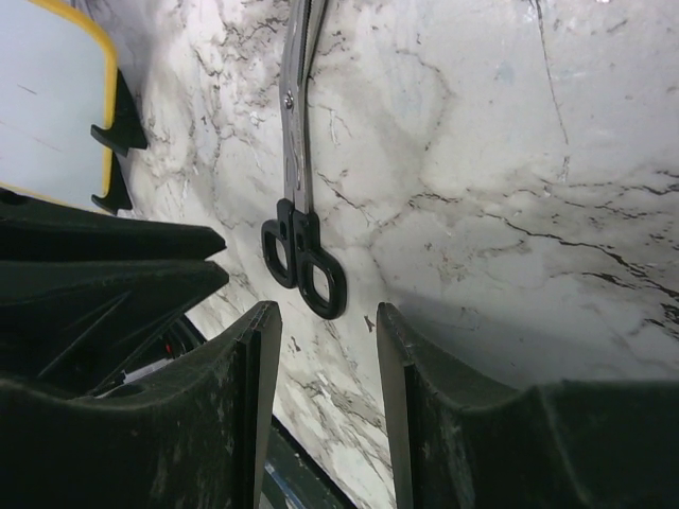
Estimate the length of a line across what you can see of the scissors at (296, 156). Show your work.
Actual size ≈ 11.3 cm
Edges: (287, 28), (307, 303)
Size in pixels = √((307 - 287)² + (303 - 28)²) = 276 px
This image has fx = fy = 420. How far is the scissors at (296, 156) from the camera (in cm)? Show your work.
Depth = focal length × actual size / size in pixels = 420 × 11.3 / 276 = 17.2 cm
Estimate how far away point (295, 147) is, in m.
0.166
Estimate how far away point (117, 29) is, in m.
0.311
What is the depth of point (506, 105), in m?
0.095
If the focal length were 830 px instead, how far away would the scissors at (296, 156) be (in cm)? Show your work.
Depth = focal length × actual size / size in pixels = 830 × 11.3 / 276 = 34.0 cm
